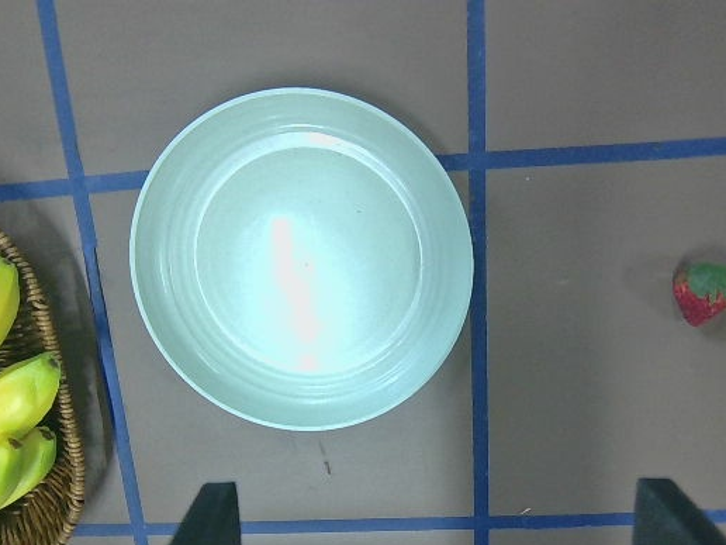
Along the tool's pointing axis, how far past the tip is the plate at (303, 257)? about 0.241 meters
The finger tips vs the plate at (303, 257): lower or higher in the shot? lower
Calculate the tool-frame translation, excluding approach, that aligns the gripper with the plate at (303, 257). left by 0.067 meters, up by 0.036 meters
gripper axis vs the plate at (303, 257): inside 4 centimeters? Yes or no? no
